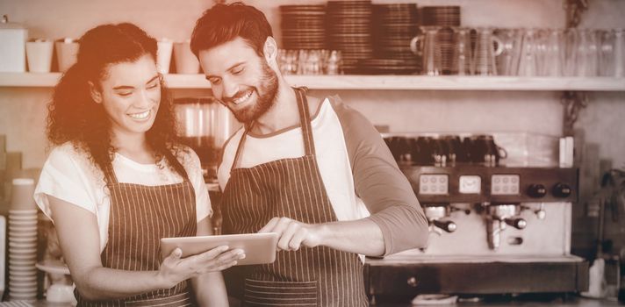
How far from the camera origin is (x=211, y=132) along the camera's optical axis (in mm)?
3031

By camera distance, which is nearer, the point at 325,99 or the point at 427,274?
the point at 325,99

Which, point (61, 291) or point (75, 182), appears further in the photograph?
point (61, 291)

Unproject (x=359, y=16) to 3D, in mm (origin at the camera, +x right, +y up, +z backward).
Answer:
(210, 614, -2990)

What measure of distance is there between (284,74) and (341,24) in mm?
352

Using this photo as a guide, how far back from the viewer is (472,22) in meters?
3.29

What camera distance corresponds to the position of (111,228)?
1.85 meters

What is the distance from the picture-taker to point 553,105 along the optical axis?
3328mm

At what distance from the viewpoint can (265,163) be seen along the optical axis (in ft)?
6.49

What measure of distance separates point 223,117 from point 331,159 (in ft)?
3.91

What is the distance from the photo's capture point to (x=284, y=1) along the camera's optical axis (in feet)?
10.7

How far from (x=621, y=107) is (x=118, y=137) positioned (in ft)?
8.37

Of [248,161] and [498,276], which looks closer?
[248,161]

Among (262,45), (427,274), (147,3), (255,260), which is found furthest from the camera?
(147,3)

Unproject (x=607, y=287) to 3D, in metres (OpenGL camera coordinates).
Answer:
(1.25, -0.57, -2.84)

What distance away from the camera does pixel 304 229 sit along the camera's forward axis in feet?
5.06

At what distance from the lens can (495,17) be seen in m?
3.30

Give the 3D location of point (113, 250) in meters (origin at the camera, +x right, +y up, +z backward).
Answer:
(-0.55, -0.27, -1.86)

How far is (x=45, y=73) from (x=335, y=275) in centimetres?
169

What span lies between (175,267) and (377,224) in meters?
0.50

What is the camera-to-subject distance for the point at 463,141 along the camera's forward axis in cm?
287

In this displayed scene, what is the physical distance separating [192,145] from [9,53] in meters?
0.89

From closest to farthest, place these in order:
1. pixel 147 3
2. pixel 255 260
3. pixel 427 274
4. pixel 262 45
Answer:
1. pixel 255 260
2. pixel 262 45
3. pixel 427 274
4. pixel 147 3
